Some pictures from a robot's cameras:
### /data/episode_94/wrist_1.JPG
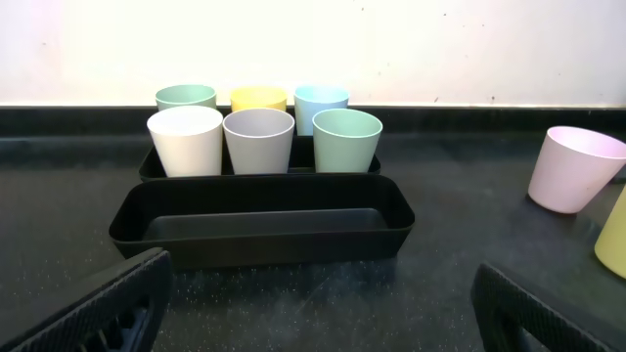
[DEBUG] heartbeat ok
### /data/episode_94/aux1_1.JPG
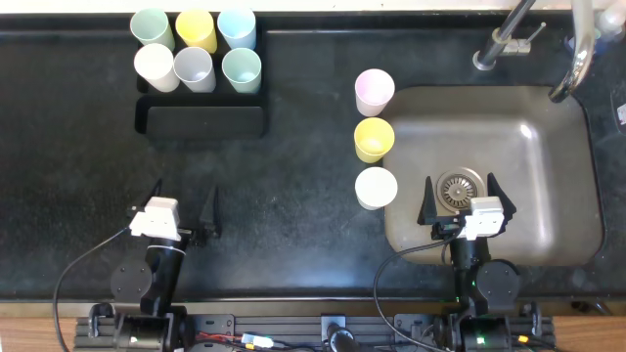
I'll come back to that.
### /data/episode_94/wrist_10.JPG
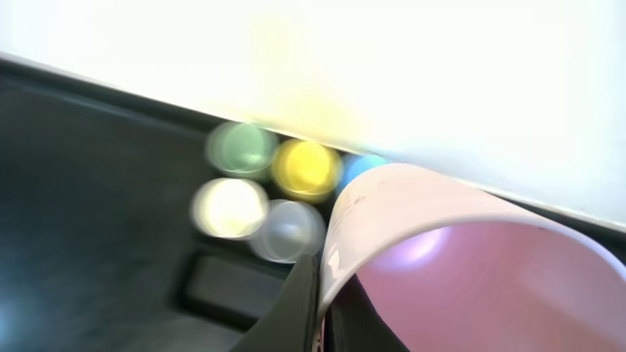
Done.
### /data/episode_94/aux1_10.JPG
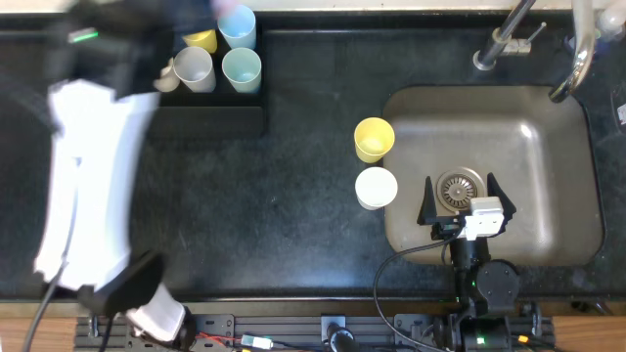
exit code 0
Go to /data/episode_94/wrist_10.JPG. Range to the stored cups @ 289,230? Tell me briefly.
Estimated at 15.5 in.

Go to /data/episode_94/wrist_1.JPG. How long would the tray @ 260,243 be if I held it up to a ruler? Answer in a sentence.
It comes to about 10.1 in.

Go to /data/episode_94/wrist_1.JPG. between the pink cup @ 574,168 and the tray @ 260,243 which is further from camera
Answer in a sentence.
The pink cup is further.

